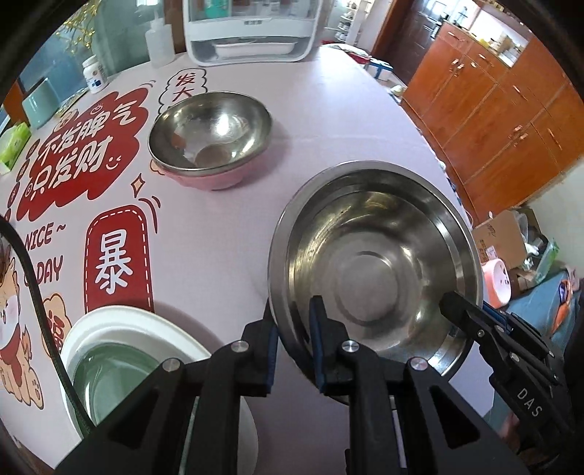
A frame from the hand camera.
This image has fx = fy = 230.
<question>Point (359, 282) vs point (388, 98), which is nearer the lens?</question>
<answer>From the camera's viewpoint, the closer of point (359, 282) and point (388, 98) is point (359, 282).</answer>
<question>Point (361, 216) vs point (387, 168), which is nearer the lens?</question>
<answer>From the camera's viewpoint, the closer of point (361, 216) and point (387, 168) is point (387, 168).</answer>
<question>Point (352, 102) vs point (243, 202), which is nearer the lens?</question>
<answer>From the camera's viewpoint, the closer of point (352, 102) and point (243, 202) is point (243, 202).</answer>
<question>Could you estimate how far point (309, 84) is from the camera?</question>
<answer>Seen from the camera, point (309, 84) lies at a depth of 32.5 centimeters.</answer>
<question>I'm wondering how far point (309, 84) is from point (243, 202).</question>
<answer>The real-world distance between point (243, 202) and point (309, 84) is approximately 27.8 centimeters.</answer>
